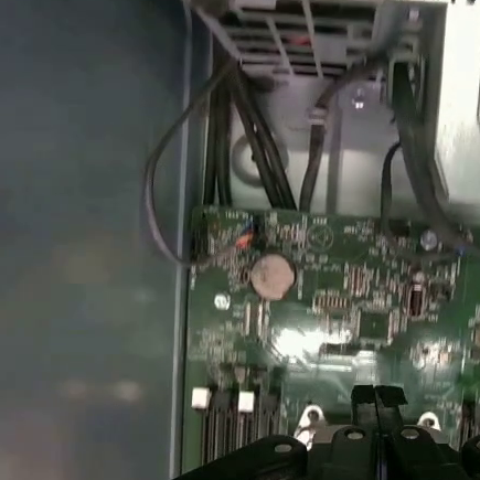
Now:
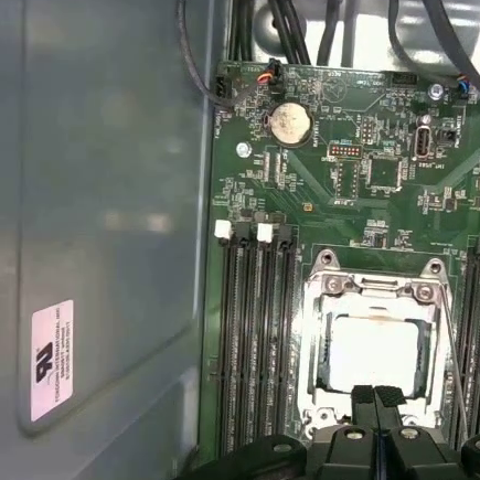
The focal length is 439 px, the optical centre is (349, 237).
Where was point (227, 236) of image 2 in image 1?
[205, 403]
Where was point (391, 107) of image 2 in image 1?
[381, 256]
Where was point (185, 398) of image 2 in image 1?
out of view
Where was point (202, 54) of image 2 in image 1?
[174, 209]
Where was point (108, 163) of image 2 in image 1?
[64, 419]
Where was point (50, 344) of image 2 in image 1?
out of view
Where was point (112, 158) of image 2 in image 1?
[68, 409]
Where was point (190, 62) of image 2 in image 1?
[158, 238]
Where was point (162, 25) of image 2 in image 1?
[127, 216]
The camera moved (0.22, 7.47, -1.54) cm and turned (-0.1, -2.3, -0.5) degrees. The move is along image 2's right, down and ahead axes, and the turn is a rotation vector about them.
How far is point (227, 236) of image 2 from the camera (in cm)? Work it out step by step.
Same point in image 1: (205, 403)
Lens distortion: small
Without the rotation = (205, 403) rotated by (0.1, 2.3, 0.5) degrees = (223, 399)
Parallax in y = 399 - 236 = 163 px
Pixels from centre = 399 - 237 = 162 px
Depth = (focal length * move down - pixels from centre * move ahead) / parallax = (439 * 7.47 - 162 * (-1.54)) / 163 = (3279.33 - (-249.48)) / 163 = 3528.81 / 163 = 21.6 cm
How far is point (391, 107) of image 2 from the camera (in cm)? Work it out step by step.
Same point in image 1: (381, 256)
Lens distortion: small
Without the rotation = (381, 256) rotated by (0.1, 2.3, 0.5) degrees = (399, 256)
Parallax in y = 256 - 107 = 149 px
Pixels from centre = 256 - 237 = 19 px
Depth = (focal length * move down - pixels from centre * move ahead) / parallax = (439 * 7.47 - 19 * (-1.54)) / 149 = (3279.33 - (-29.26)) / 149 = 3308.59 / 149 = 22.2 cm
